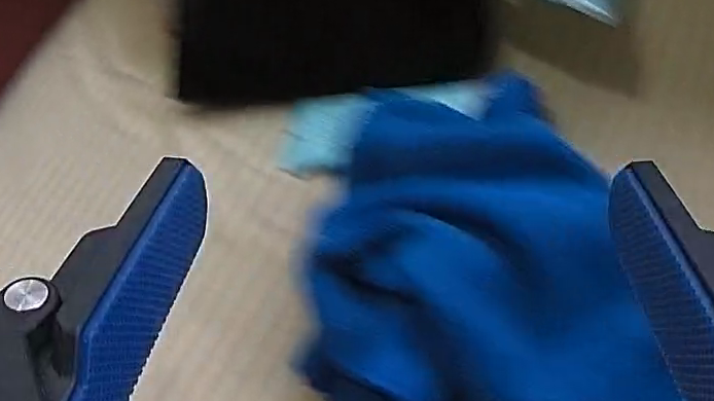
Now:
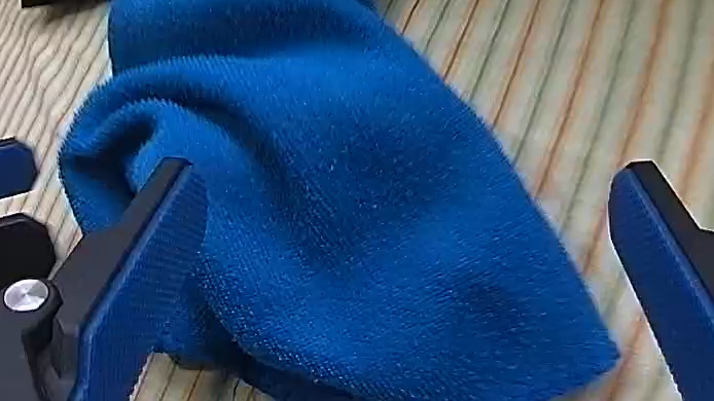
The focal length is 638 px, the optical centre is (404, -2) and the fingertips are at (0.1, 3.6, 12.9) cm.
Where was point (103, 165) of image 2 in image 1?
[347, 262]
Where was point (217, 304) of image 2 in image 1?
[466, 373]
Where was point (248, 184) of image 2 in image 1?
[498, 278]
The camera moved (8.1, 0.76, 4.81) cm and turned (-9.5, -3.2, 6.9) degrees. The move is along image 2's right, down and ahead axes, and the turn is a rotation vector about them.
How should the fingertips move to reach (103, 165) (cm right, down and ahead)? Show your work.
Same point in image 1: (347, 262)
Lens distortion: too large to triangulate
Depth by eye ≈ 15.3 cm
Right of the camera ≈ -8.1 cm
Down from the camera ≈ 4.5 cm
Offset = (right, down, depth) − fingertips = (-8.1, 4.5, 15.3) − (0.1, 3.6, 12.9) = (-8.2, 0.9, 2.4) cm
Between the fingers? no
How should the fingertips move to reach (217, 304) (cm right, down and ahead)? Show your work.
Same point in image 1: (466, 373)
Lens distortion: too large to triangulate
Depth by eye ≈ 12.8 cm
Right of the camera ≈ -4.2 cm
Down from the camera ≈ 6.9 cm
Offset = (right, down, depth) − fingertips = (-4.2, 6.9, 12.8) − (0.1, 3.6, 12.9) = (-4.3, 3.3, -0.1) cm
Between the fingers? no
